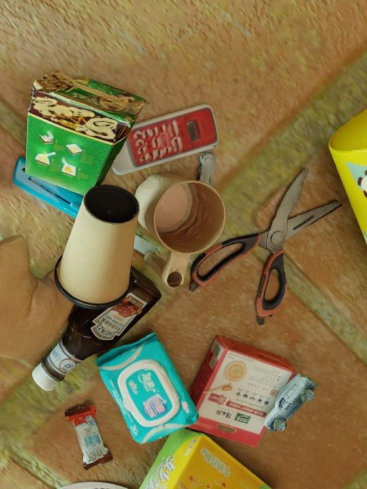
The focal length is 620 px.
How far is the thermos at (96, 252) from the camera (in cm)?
70.0
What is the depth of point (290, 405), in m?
0.813
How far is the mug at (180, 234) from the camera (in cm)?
73.9
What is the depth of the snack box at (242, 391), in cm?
86.4
